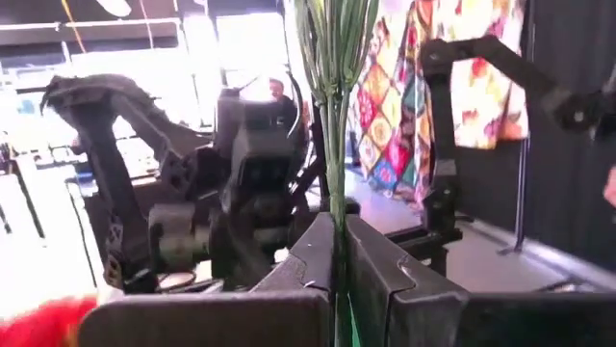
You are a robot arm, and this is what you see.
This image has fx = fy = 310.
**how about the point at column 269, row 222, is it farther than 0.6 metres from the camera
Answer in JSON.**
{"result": false}

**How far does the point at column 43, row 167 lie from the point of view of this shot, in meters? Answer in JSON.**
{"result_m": 3.08}

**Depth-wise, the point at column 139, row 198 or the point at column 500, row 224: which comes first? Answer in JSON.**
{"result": "point at column 139, row 198"}

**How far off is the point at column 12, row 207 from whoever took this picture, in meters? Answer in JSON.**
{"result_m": 3.06}

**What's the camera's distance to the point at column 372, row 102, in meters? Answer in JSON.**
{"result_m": 3.22}

